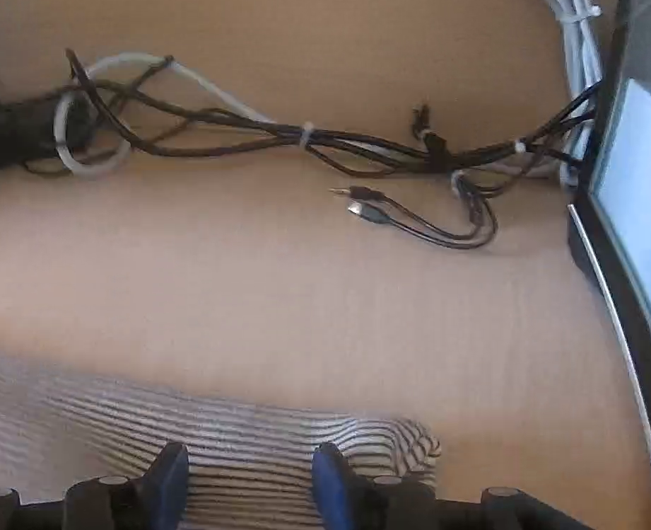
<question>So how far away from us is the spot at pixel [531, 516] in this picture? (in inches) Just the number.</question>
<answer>3.0</answer>
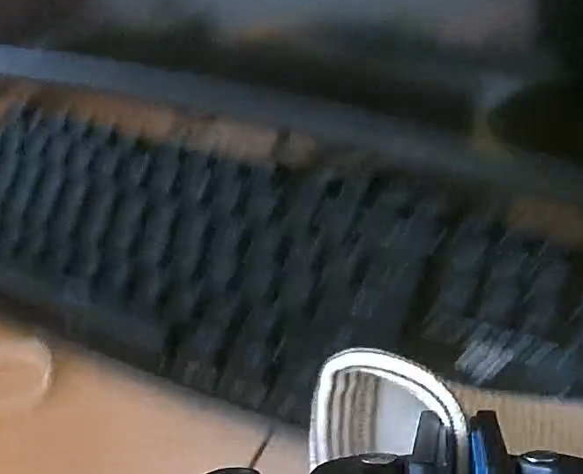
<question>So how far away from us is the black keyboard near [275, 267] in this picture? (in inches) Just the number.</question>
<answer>11.3</answer>
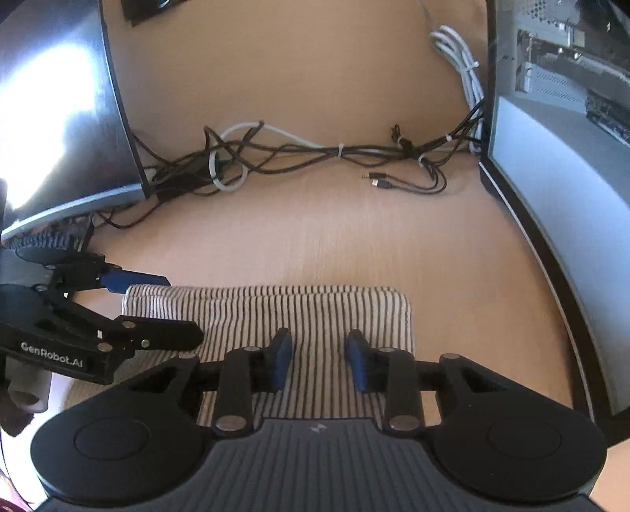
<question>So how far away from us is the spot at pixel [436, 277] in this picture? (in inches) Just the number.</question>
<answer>9.1</answer>
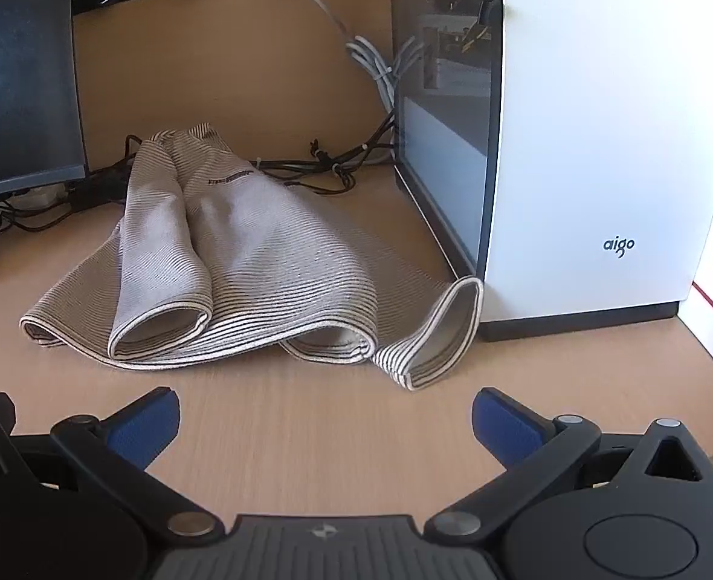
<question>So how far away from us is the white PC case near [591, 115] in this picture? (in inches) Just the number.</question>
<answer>9.2</answer>
